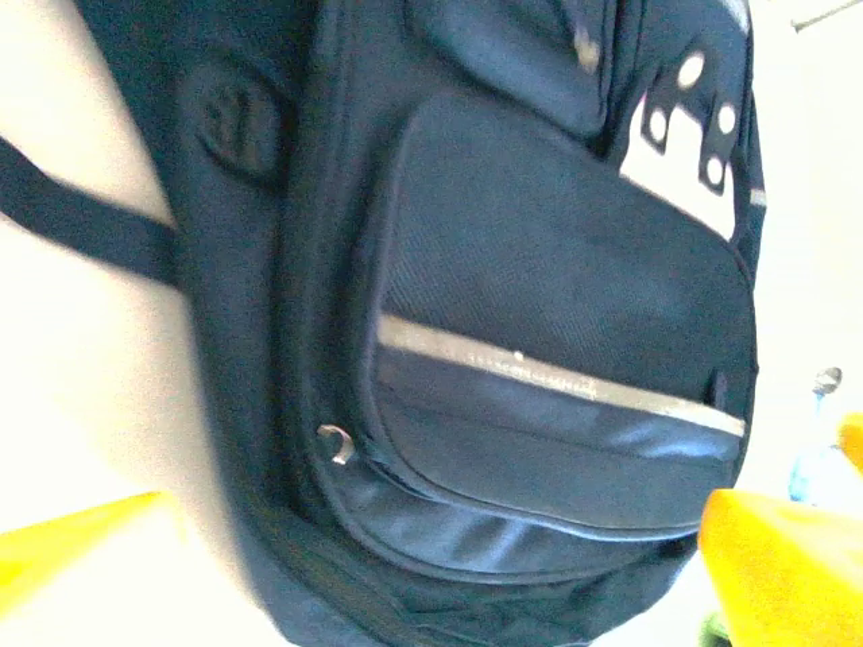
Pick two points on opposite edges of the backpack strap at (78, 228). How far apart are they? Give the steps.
True span ≈ 2.1 cm
Edge pixels: (69, 247), (95, 198)
Span in pixels = √((95 − 69)² + (247 − 198)²) = 55 px
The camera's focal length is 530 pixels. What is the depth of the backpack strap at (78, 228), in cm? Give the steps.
Depth = focal length × true span ÷ span in pixels = 530 × 2.1 ÷ 55 = 20.2 cm
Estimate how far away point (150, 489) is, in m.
0.21
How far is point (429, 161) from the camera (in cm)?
19.8
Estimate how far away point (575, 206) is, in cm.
23.4
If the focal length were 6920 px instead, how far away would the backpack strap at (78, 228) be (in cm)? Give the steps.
Depth = focal length × true span ÷ span in pixels = 6920 × 2.1 ÷ 55 = 264.2 cm
